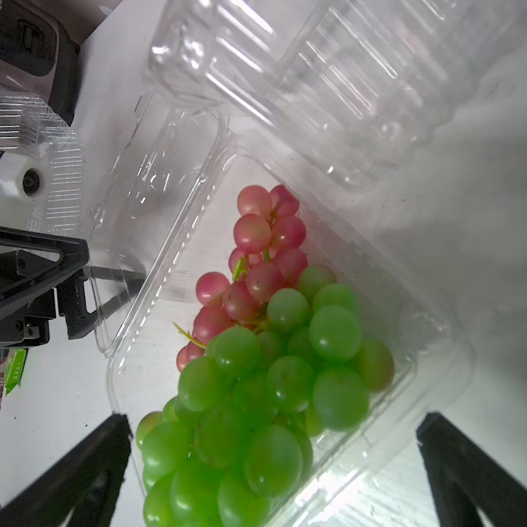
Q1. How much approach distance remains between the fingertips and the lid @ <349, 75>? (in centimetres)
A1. 13.4 cm.

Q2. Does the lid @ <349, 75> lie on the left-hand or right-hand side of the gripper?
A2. Right.

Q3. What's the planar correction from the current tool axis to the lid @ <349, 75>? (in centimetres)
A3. Right by 4.1 cm and up by 10.1 cm.

